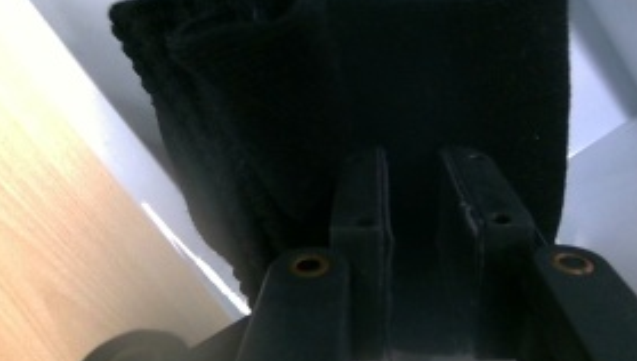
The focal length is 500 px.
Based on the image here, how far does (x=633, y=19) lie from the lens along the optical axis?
13.4cm

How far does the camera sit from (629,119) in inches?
6.36

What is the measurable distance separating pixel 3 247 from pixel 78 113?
0.130 metres

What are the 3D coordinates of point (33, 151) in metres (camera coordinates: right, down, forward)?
(-0.103, -0.011, 0.191)

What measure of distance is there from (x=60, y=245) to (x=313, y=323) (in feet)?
0.558

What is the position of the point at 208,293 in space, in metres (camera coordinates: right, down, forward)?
(-0.041, 0.043, 0.198)

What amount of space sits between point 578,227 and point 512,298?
3.03 inches

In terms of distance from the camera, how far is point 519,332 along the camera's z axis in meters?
0.072

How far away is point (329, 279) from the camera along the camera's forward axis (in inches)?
2.58

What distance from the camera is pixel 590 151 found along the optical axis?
162 millimetres

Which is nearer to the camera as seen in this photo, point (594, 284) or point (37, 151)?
point (594, 284)

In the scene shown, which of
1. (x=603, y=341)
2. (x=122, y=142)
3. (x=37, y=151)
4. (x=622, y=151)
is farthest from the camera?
(x=37, y=151)

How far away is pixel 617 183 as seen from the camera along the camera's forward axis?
137 millimetres

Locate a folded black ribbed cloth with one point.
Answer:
[343, 55]

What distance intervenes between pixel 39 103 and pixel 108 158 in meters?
0.106

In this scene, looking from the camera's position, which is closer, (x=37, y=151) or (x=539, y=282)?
(x=539, y=282)

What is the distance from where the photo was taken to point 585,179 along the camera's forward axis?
15.2cm

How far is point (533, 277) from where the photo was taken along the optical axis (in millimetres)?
66
